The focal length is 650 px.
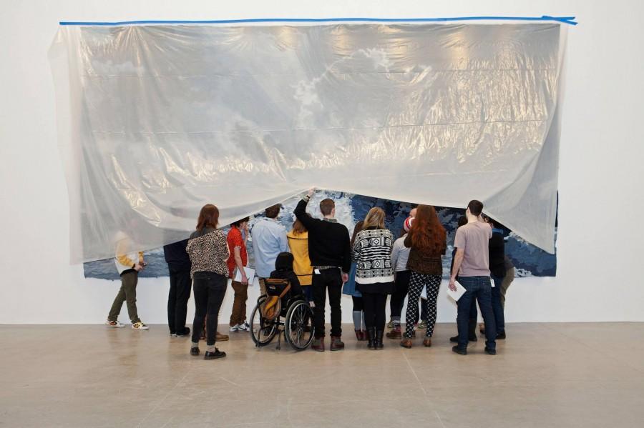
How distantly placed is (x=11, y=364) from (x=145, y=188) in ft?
6.72

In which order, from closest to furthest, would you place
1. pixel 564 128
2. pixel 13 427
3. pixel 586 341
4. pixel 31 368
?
pixel 13 427
pixel 31 368
pixel 586 341
pixel 564 128

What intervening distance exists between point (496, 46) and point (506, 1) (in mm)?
939

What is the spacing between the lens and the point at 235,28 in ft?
21.8

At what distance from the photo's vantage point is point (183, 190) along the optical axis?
21.2 ft

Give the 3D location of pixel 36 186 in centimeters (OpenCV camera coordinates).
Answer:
(-325, -31, 738)

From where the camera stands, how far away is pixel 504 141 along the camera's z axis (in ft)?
21.4

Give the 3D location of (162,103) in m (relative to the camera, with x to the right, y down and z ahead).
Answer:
(-1.61, -1.11, 6.56)

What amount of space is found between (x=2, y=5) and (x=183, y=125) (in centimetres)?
280

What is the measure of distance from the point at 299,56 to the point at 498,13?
236 centimetres

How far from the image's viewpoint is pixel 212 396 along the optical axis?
4.34m

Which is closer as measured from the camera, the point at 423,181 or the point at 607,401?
the point at 607,401

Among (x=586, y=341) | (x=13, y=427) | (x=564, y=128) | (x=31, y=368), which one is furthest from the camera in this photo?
(x=564, y=128)

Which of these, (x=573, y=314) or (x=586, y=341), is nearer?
(x=586, y=341)

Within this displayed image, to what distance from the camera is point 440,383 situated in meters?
4.64

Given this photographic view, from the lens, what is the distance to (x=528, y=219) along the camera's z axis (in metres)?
6.58

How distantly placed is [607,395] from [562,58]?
370 cm

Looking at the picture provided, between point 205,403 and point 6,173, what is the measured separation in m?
4.59

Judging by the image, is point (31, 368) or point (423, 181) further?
point (423, 181)

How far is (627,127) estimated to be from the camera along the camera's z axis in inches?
288

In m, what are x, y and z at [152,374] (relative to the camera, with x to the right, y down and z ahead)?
(-1.29, 1.23, 4.96)

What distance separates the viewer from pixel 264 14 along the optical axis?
719 cm

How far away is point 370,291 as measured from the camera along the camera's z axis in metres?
5.74
